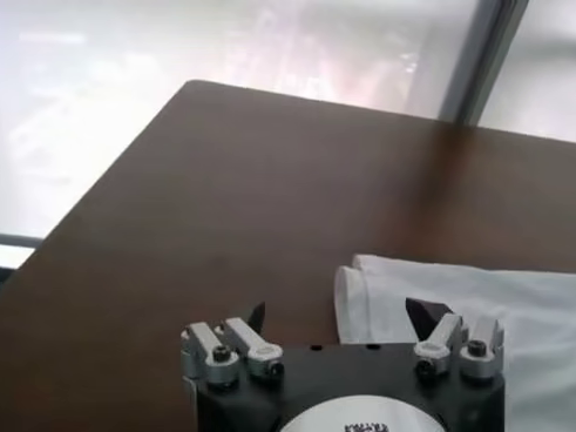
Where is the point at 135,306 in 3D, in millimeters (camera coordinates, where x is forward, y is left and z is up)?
(283, 107, -64)

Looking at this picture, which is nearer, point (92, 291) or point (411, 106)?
point (92, 291)

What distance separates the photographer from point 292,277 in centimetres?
32.3

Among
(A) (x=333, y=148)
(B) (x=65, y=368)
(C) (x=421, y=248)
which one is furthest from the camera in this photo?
(A) (x=333, y=148)

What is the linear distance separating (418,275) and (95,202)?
299mm

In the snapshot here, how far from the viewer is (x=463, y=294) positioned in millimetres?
316

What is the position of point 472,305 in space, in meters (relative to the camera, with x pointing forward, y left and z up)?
(0.305, -0.152, -0.074)

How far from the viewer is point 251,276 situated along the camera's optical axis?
0.320 meters

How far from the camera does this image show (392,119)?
24.03 inches

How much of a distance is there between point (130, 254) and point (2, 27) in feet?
2.381

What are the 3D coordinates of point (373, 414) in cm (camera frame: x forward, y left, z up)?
(12.4, -2.8, -6.5)

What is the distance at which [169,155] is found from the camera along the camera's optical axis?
0.452 metres

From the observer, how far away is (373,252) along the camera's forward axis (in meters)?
0.359

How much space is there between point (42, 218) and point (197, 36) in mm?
653

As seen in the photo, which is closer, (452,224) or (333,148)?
(452,224)

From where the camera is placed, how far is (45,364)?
244 millimetres

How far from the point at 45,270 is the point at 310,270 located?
20.1 centimetres

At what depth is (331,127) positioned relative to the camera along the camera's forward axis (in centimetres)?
56.4

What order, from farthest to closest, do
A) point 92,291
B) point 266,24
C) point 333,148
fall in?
point 266,24
point 333,148
point 92,291

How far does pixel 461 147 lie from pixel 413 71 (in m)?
0.302

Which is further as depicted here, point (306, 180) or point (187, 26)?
point (187, 26)

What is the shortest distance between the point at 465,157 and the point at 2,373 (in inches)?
21.40

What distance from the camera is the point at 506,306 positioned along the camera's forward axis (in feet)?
1.011
